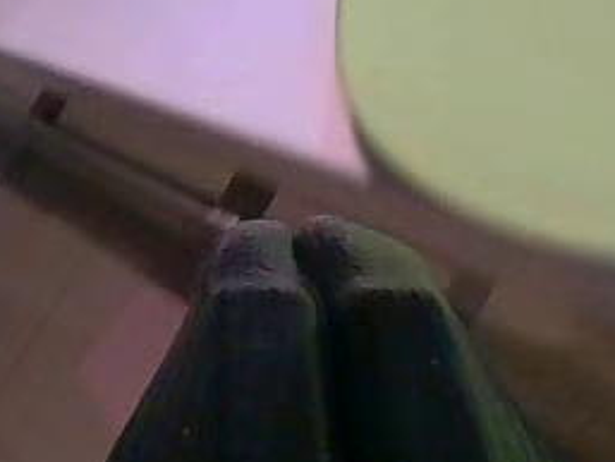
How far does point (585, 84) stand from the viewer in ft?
0.474

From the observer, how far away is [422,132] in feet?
0.513

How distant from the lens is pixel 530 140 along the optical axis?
14.4cm

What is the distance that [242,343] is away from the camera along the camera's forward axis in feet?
0.224

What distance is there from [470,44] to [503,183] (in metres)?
0.032

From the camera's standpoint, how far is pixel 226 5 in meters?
0.244

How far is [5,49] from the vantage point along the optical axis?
0.327m

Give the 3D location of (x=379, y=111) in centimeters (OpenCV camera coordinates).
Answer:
(1.2, -2.0, 16.5)

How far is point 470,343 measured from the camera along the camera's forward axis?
0.250 feet

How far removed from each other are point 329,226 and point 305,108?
0.359 feet

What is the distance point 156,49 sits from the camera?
0.258 meters

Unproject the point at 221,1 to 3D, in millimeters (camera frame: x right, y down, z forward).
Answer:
(-23, -60, 247)

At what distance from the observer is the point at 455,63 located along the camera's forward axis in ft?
0.528

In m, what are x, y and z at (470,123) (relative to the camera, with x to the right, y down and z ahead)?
(0.025, -0.017, 0.152)
